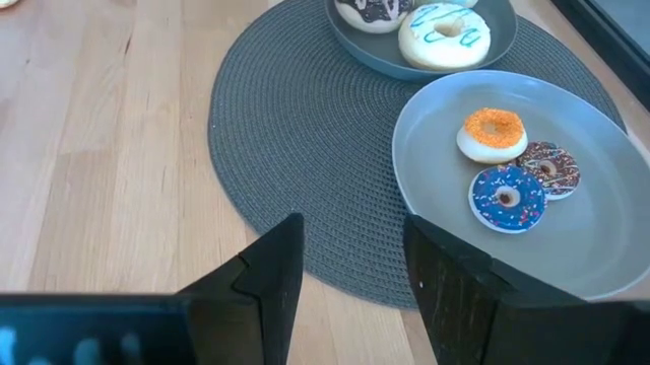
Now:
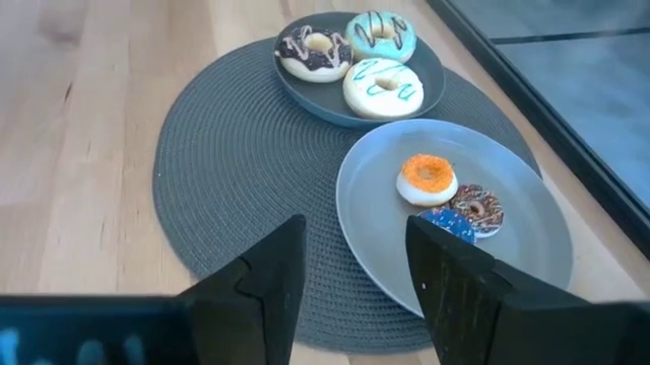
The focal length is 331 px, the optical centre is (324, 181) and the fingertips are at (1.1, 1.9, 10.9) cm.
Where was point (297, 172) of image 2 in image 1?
[350, 126]
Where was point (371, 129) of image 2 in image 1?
[429, 81]
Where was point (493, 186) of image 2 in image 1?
[568, 144]
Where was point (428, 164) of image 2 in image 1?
[494, 119]
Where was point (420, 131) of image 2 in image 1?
[486, 84]
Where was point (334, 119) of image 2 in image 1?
[390, 70]
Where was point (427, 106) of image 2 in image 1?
[493, 56]
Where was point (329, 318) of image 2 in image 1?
[382, 273]
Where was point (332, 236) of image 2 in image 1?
[387, 192]
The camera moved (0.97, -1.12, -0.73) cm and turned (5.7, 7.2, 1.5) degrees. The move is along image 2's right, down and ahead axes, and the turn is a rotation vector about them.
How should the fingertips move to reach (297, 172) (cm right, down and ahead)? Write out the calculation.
In image 1: (350, 126)
Lens distortion: small
With the camera's turn undone = (350, 126) rotated by (-5.7, -7.2, -1.5) degrees = (307, 159)
Shift in y = 159 − 172 = -13 px
Pixels from centre = 159 − 181 = -22 px
Depth = (focal length × move down − pixels from centre × move ahead) ÷ shift = (331 × (-1.12) − (-22) × (-0.73)) ÷ (-13) = (-370.72 − 16.06) ÷ (-13) = -386.78 ÷ (-13) = 29.8 cm
Right of the camera = (x − centre x) × depth ÷ focal length = (297 − 324) × 29.8 ÷ 331 = -2.4 cm
Down from the camera = (y − centre y) × depth ÷ focal length = (172 − 181) × 29.8 ÷ 331 = -0.8 cm
From the fingertips = (right, down, depth) − fingertips = (-2.4, -0.8, 29.8) − (1.1, 1.9, 10.9) = (-3.5, -2.7, 18.9) cm
Would closing now pinch that exact spot? no
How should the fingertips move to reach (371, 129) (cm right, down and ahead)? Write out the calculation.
In image 1: (429, 81)
Lens distortion: small
With the camera's turn undone = (429, 81) rotated by (-5.7, -7.2, -1.5) degrees = (381, 116)
Shift in y = 116 − 129 = -13 px
Pixels from centre = 116 − 181 = -65 px
Depth = (focal length × move down − pixels from centre × move ahead) ÷ shift = (331 × (-1.12) − (-65) × (-0.73)) ÷ (-13) = (-370.72 − 47.45) ÷ (-13) = -418.17 ÷ (-13) = 32.2 cm
Right of the camera = (x − centre x) × depth ÷ focal length = (371 − 324) × 32.2 ÷ 331 = 4.6 cm
Down from the camera = (y − centre y) × depth ÷ focal length = (129 − 181) × 32.2 ÷ 331 = -5.1 cm
From the fingertips = (right, down, depth) − fingertips = (4.6, -5.1, 32.2) − (1.1, 1.9, 10.9) = (3.5, -7.0, 21.3) cm
Would closing now pinch that exact spot? no
